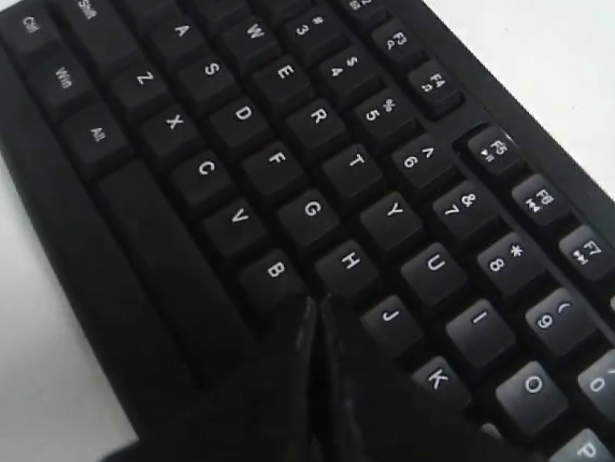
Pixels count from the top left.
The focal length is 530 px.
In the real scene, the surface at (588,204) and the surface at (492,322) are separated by 1.8 in, point to point.
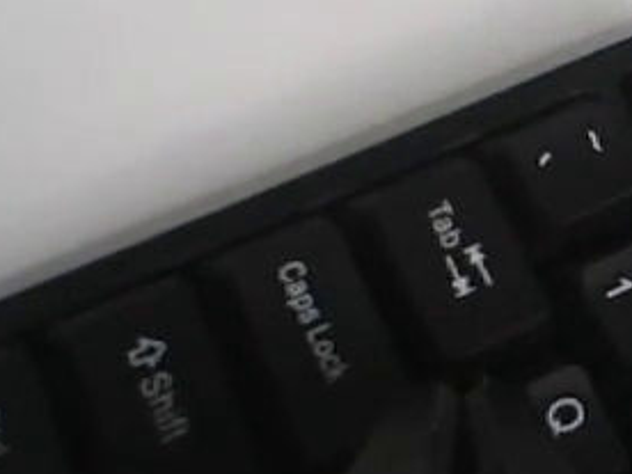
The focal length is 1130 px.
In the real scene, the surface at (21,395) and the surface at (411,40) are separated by 3.0 in, point to point.
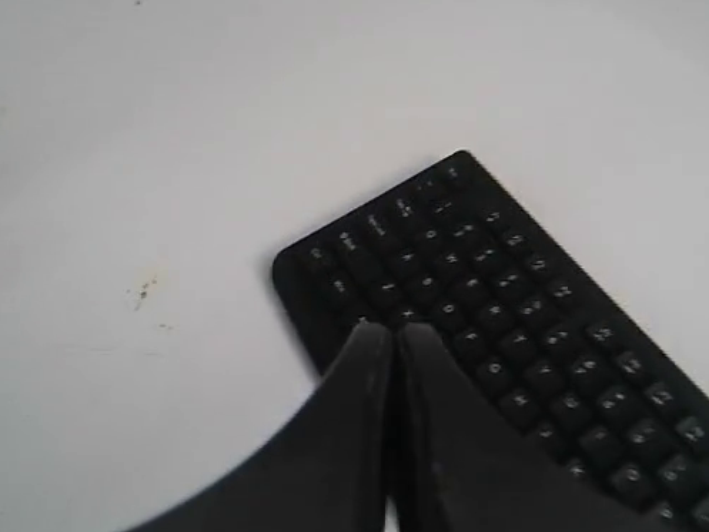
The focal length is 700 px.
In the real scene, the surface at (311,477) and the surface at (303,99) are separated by 16.7 in, point to point.
